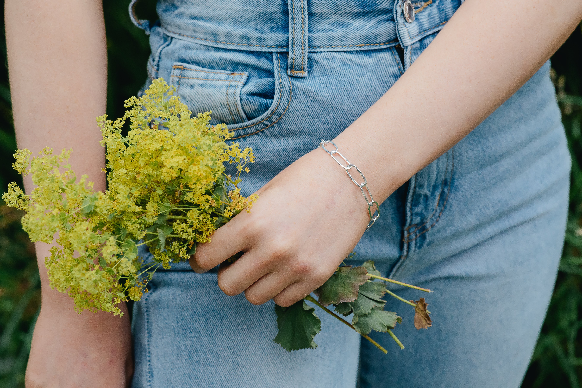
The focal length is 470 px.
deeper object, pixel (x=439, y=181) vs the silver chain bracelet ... pixel (x=439, y=181)
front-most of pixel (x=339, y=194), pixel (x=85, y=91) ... pixel (x=339, y=194)
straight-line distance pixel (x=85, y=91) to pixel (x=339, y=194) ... 8 in
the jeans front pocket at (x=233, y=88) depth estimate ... 12 in
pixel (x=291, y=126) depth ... 13 in
